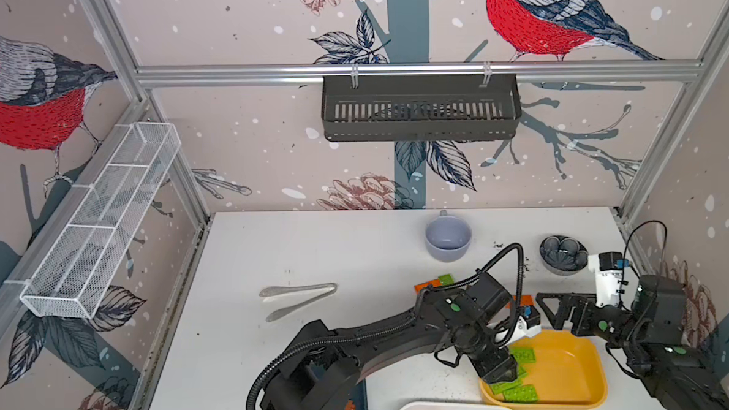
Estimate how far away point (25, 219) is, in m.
0.71
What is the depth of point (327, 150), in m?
1.15
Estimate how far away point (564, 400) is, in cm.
88.9
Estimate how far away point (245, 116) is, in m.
1.07
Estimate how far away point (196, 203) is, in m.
1.24
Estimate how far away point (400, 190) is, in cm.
125.2
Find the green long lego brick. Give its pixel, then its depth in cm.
(527, 392), 89.8 cm
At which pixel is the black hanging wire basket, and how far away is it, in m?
(365, 109), 1.103 m
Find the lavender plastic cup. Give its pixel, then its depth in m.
(448, 237), 1.153 m
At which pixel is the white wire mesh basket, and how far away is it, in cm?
(99, 238), 77.6 cm
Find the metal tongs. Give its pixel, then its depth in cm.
(332, 287), 108.6 cm
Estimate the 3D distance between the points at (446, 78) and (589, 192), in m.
0.56
